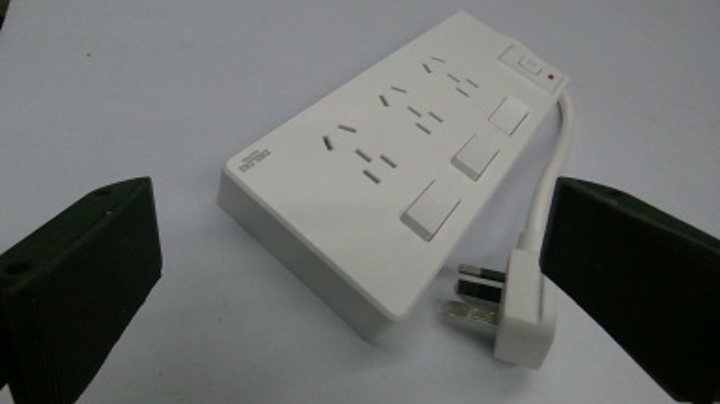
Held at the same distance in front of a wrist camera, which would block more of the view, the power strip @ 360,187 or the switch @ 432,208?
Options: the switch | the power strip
the power strip

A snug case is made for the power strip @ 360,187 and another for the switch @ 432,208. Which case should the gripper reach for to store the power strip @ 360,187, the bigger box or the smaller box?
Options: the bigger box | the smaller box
the bigger box

